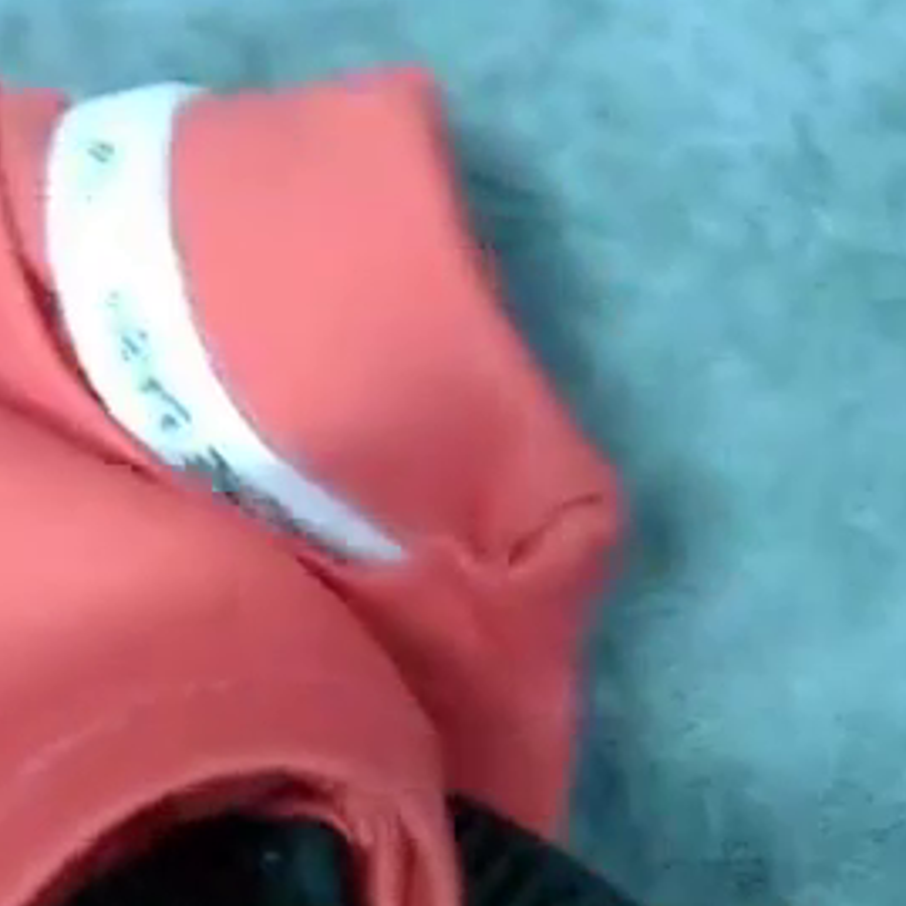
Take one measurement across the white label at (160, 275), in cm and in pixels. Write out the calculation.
True span ≈ 3.3 cm
Edge pixels: (84, 102), (263, 509)
Span in pixels = √((263 - 84)² + (509 - 102)²) = 445 px
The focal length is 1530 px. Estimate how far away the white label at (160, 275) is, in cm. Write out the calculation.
Depth = focal length · true span / span in pixels = 1530 · 3.3 / 445 = 11.3 cm
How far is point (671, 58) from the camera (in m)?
0.134
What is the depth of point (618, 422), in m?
0.146
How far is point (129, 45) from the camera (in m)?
0.134
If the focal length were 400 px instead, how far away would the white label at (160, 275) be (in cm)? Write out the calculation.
Depth = focal length · true span / span in pixels = 400 · 3.3 / 445 = 3.0 cm
